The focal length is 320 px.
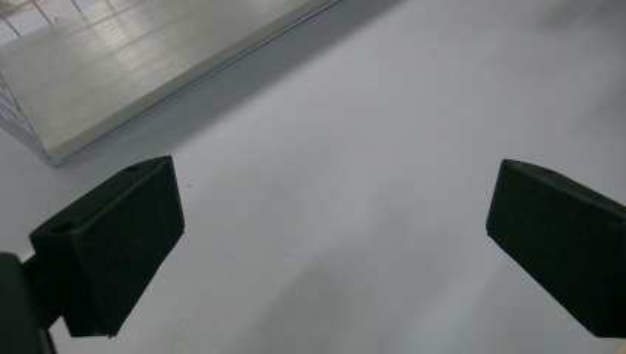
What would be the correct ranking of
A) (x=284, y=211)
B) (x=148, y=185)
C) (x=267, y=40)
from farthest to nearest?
(x=267, y=40), (x=284, y=211), (x=148, y=185)

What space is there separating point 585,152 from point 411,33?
14.8cm

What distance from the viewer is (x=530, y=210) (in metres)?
0.077

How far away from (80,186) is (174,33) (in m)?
0.138

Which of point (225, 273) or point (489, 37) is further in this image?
point (489, 37)

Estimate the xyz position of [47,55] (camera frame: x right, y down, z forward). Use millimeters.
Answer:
(-204, -94, 245)

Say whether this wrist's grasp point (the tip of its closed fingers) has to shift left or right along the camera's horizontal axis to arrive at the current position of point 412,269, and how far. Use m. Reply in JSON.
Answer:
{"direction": "right", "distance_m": 0.036}

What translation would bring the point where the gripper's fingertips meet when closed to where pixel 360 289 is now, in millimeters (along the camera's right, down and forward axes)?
(12, 45, 32)

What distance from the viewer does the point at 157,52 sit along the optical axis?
9.36 inches

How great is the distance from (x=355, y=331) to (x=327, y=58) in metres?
0.192

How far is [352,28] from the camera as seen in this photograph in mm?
265

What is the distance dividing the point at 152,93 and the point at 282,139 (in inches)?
3.75

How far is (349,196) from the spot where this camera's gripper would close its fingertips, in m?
0.062

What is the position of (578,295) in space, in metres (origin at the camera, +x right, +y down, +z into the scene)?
(0.056, 0.025, 0.067)

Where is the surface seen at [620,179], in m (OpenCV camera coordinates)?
(0.164, 0.002, 0.169)

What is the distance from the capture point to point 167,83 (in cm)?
21.7

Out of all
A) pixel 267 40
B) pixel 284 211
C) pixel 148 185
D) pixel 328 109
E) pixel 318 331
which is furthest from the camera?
pixel 267 40

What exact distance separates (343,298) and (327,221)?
1.54 inches

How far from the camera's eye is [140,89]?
0.704ft

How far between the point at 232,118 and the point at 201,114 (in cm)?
2.3

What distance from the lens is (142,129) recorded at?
0.702 feet

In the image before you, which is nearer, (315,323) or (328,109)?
(315,323)

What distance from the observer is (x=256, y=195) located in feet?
0.584

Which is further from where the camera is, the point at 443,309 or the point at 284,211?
the point at 284,211

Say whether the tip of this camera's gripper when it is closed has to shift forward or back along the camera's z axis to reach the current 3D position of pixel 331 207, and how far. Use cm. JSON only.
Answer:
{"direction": "forward", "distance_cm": 5.8}

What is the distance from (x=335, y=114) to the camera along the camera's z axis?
210 millimetres

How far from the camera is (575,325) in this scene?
0.131 metres
